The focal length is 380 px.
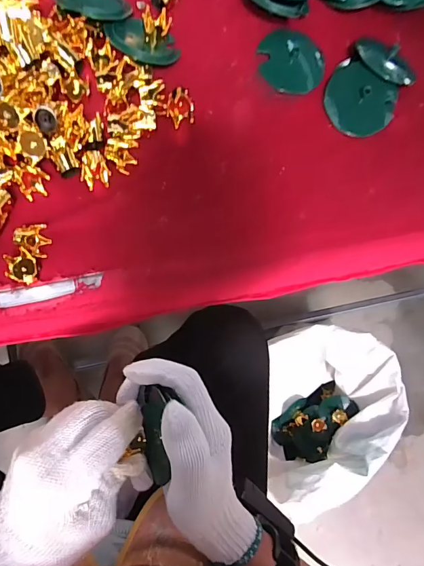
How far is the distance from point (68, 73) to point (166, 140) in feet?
0.367

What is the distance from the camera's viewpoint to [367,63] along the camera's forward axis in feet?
1.592

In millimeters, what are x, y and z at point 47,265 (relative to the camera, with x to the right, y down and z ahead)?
(-158, -12, 354)

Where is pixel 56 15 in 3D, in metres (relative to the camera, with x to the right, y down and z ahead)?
(-0.155, -0.248, 0.412)

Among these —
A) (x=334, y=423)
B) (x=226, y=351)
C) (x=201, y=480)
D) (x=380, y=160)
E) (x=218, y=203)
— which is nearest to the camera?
(x=201, y=480)

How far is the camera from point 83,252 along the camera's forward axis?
14.68 inches

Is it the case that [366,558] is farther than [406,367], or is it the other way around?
[406,367]

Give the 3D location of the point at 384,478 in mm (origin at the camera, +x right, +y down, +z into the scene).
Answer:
(509, 594, 1103)

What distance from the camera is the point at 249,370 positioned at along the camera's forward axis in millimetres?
510

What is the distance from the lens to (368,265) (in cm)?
52.8

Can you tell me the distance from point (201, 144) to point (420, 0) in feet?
1.001

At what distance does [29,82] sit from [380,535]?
1.297 meters

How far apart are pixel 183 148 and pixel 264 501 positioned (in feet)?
1.209

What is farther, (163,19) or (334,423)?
(334,423)

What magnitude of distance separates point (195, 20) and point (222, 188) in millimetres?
191

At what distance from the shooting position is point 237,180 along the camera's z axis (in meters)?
0.433

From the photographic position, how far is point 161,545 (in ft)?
1.195

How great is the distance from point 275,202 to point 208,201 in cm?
7.2

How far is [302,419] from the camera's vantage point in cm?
81.2

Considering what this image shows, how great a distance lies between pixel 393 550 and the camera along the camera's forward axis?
3.396 ft

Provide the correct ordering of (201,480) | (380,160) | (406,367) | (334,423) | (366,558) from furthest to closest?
(406,367)
(366,558)
(334,423)
(380,160)
(201,480)

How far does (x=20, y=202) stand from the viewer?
36.4cm

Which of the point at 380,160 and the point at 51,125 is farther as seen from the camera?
the point at 380,160
